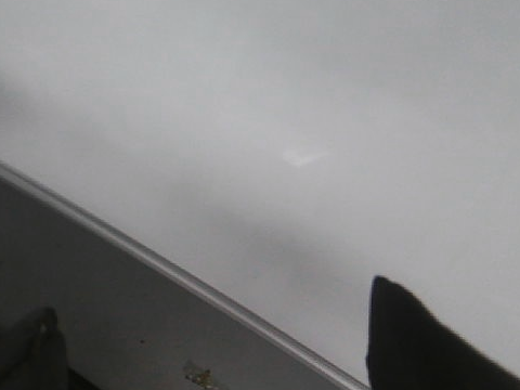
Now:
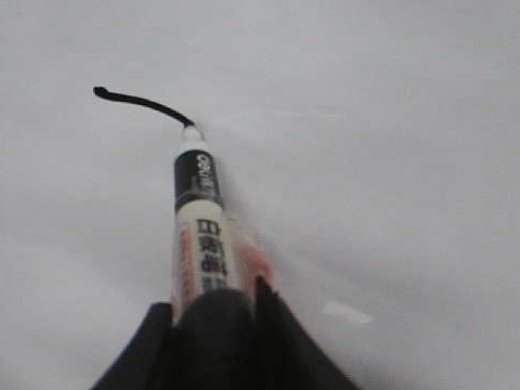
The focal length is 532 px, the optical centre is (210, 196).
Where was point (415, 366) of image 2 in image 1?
[434, 31]
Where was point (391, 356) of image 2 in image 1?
[416, 24]
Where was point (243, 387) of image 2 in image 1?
on the gripper
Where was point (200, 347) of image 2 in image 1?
on the gripper
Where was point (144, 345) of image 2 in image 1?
on the gripper
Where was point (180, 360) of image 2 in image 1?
on the gripper
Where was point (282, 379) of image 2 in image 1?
on the gripper
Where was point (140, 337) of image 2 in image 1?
on the gripper
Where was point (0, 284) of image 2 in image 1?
out of view
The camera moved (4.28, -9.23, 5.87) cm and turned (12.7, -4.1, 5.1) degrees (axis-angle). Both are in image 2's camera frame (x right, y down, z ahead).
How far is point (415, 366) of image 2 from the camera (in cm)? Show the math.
Match in image 1: (434, 31)
Lens distortion: small
With the camera's turn undone = (434, 31) rotated by (-12.7, 4.1, -5.1) degrees = (458, 130)
Disparity in y = 130 - 366 = -236 px
Pixels from centre = 130 - 196 = -66 px
Depth = (focal length × move down - pixels from centre × move ahead) / disparity = (532 × (-9.23) - (-66) × 5.87) / (-236) = (-4910.36 - (-387.42)) / (-236) = -4522.94 / (-236) = 19.2 cm
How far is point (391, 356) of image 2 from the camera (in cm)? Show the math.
Match in image 1: (416, 24)
Lens distortion: small
With the camera's turn undone = (416, 24) rotated by (-12.7, 4.1, -5.1) degrees = (439, 126)
Disparity in y = 126 - 356 = -230 px
Pixels from centre = 126 - 196 = -70 px
Depth = (focal length × move down - pixels from centre × move ahead) / disparity = (532 × (-9.23) - (-70) × 5.87) / (-230) = (-4910.36 - (-410.9)) / (-230) = -4499.46 / (-230) = 19.6 cm
